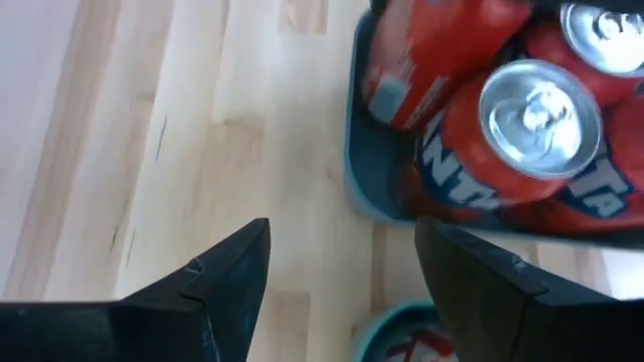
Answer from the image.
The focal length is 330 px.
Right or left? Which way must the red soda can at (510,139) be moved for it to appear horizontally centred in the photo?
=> left
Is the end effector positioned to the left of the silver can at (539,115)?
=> yes
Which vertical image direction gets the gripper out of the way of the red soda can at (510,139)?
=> down
